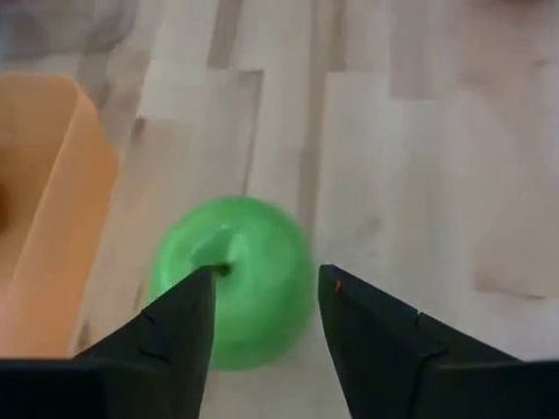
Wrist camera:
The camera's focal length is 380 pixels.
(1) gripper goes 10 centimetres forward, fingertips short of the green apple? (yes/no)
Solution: no
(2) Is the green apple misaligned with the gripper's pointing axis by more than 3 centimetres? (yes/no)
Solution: no
